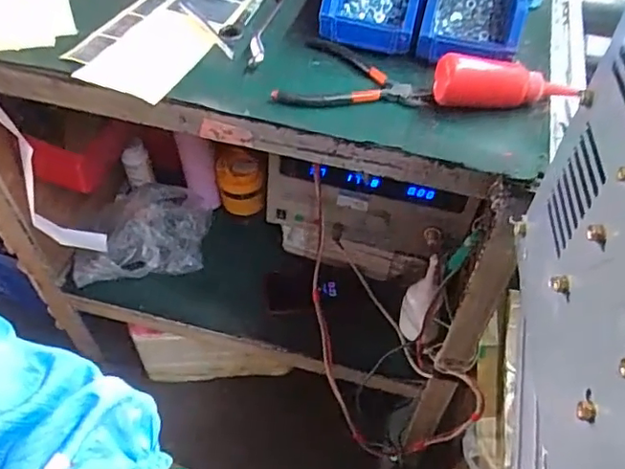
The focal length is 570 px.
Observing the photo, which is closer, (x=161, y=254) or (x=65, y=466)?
(x=65, y=466)

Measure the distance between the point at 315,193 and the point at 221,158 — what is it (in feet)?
0.575

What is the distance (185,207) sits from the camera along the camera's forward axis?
3.315ft

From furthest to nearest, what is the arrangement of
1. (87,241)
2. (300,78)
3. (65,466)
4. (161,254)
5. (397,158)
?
(161,254) → (87,241) → (300,78) → (397,158) → (65,466)

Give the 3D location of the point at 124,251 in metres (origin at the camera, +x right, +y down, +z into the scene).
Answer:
(-0.304, 0.027, 0.926)

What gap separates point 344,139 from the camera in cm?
53.3

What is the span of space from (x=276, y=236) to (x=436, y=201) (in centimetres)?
29.7

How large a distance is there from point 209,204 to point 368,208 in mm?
314

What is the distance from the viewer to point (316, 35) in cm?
63.9

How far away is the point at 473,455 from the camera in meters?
0.835

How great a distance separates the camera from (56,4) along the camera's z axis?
0.705 m

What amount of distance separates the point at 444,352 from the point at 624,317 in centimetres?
46.8

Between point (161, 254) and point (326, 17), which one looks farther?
point (161, 254)

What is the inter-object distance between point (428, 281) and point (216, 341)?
353mm

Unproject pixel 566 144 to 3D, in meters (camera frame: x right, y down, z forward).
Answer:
(0.175, -0.062, 0.395)

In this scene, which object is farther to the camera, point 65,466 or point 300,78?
point 300,78

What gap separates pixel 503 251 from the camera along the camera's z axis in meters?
0.580

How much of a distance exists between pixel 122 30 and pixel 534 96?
456 millimetres

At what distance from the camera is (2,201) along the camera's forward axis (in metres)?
0.776

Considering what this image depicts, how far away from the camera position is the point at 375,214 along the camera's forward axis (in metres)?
0.909

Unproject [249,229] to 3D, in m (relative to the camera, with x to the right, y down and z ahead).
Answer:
(-0.113, -0.009, 1.019)

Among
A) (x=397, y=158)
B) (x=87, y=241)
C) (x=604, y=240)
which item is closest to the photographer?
(x=604, y=240)

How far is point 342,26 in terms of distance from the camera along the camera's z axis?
62.9 centimetres
